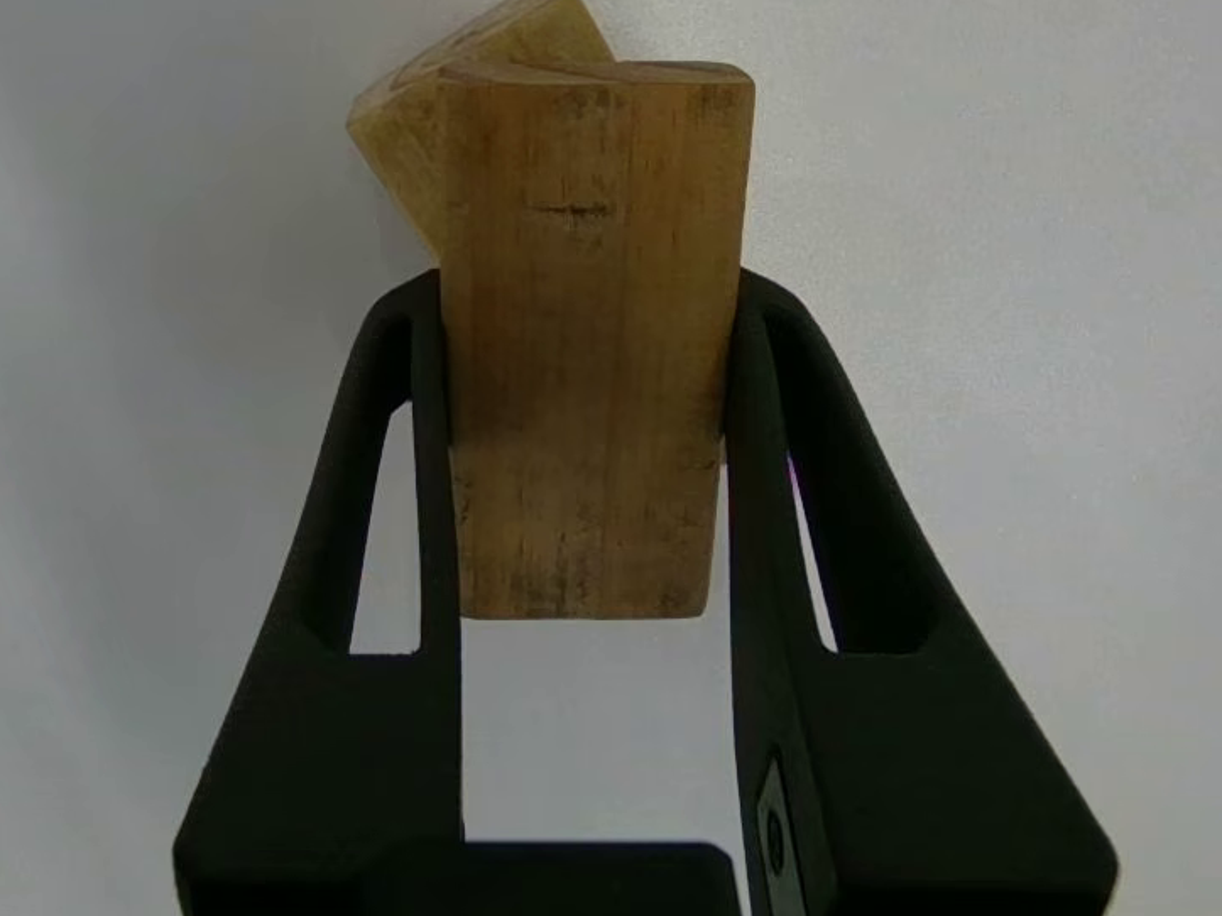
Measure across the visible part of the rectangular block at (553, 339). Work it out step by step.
Physical size ~ 3.1 cm
Edges: (446, 338), (727, 341)
Size in the image = sqrt((727 - 446)**2 + (341 - 338)**2) = 281 px
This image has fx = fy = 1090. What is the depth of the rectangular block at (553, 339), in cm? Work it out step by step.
Depth = focal length * physical size / size in the image = 1090 * 3.1 / 281 = 12.0 cm
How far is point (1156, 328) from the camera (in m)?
0.192
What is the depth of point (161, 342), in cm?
17.6
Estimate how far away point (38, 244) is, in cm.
17.0
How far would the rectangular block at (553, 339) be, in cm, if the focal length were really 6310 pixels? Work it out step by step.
Depth = focal length * physical size / size in the image = 6310 * 3.1 / 281 = 69.6 cm
